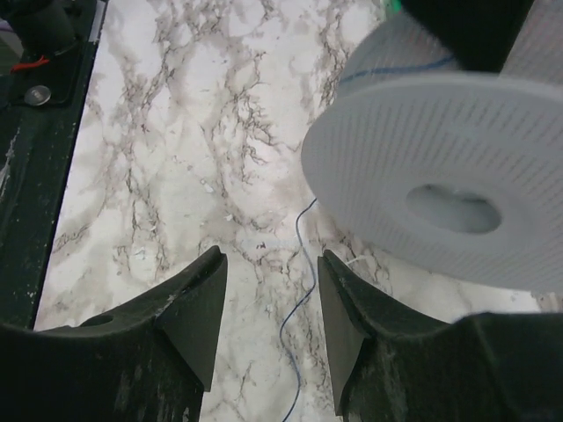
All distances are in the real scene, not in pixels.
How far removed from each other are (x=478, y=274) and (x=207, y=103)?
340mm

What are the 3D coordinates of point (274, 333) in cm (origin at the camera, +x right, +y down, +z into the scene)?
(-0.9, 11.0, 31.5)

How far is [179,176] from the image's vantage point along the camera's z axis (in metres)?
0.377

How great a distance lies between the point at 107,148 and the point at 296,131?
0.216m

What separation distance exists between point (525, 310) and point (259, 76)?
39.3 centimetres

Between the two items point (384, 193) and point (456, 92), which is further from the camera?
point (384, 193)

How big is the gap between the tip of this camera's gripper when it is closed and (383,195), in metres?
0.106

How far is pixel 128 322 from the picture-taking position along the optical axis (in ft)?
0.249

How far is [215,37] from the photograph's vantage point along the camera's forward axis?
46.4 centimetres

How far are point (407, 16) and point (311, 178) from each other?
0.380 feet

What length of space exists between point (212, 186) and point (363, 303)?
30.6 cm

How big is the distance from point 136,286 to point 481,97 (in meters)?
0.314

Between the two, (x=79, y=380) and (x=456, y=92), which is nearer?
(x=79, y=380)

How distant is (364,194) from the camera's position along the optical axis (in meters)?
0.233

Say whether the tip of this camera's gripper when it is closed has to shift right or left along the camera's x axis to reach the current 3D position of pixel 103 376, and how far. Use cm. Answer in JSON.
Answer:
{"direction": "left", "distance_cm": 2.2}

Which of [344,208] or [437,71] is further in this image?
[344,208]

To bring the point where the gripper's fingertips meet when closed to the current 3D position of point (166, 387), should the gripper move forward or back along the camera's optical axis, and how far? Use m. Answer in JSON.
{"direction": "back", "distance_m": 0.071}

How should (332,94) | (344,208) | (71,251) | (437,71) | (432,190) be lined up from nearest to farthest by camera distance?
(437,71), (432,190), (344,208), (71,251), (332,94)

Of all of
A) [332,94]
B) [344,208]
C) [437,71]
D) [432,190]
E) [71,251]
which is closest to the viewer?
[437,71]

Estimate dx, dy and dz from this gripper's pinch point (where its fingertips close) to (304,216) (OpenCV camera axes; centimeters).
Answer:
(2.7, -1.6, 21.3)

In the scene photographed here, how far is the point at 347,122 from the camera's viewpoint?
17.9 centimetres

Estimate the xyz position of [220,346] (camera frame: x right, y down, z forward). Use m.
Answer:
(-0.057, 0.120, 0.309)

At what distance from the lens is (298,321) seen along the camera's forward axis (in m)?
0.320

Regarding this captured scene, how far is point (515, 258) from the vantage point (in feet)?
0.702

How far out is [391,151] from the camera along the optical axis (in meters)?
0.183

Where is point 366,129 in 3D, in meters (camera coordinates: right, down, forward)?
(0.042, -0.043, 0.178)

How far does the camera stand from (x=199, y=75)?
43.7 centimetres
